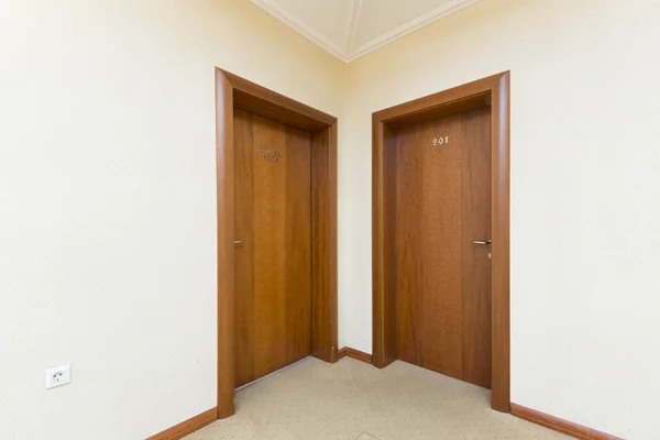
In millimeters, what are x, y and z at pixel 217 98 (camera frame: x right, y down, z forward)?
(-693, -747, 1877)

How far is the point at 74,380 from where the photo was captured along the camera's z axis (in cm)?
137

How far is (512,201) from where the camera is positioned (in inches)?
75.0

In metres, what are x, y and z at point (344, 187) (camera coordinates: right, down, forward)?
(0.14, -0.30, 2.80)

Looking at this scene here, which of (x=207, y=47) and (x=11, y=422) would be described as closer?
(x=11, y=422)

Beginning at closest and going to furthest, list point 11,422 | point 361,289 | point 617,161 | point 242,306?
point 11,422 → point 617,161 → point 242,306 → point 361,289

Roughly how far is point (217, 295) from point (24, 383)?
86 centimetres

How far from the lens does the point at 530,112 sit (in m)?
1.84

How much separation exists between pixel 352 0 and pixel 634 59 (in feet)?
5.57

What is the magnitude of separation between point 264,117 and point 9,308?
1.85 meters

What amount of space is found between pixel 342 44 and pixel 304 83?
0.57 metres

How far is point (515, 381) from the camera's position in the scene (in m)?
1.88

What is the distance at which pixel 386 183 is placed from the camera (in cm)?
259

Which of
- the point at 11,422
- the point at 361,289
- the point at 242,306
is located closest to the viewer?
the point at 11,422

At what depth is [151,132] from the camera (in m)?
1.62

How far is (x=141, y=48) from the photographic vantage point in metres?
1.58

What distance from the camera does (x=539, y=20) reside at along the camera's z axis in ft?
5.95

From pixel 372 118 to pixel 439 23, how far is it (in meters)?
0.81

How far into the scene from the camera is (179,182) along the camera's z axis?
1728 millimetres

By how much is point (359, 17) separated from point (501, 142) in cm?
142

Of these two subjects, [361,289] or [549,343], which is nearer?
[549,343]

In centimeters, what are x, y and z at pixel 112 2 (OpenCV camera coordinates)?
(-106, -106, 149)

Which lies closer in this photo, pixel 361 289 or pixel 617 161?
pixel 617 161
